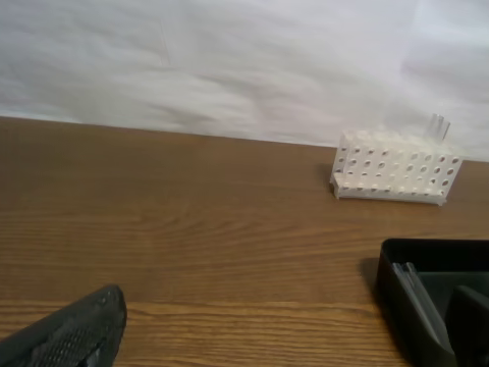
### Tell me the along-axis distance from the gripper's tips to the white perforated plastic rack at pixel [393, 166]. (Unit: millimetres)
Roughly 387 mm

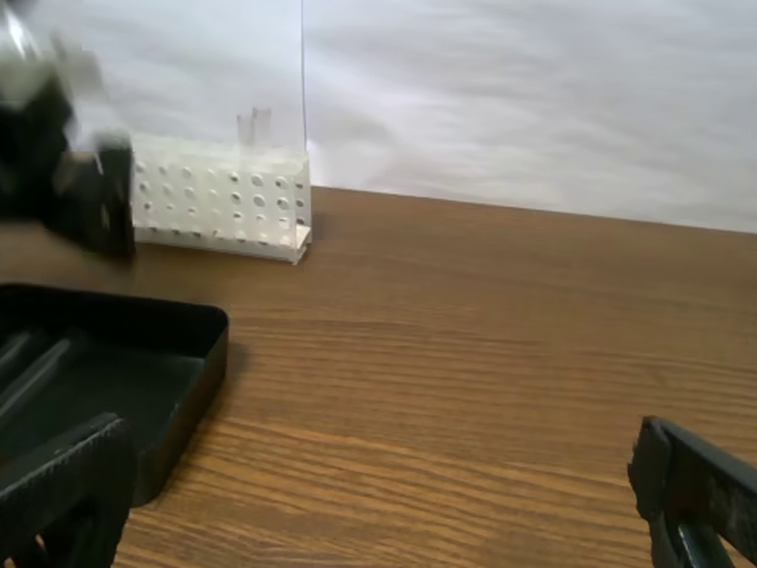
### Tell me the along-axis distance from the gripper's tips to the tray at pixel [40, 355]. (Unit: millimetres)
Roughly 222 mm

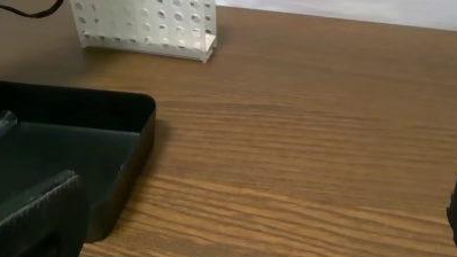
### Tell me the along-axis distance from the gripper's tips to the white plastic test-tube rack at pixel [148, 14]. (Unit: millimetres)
Roughly 381 mm

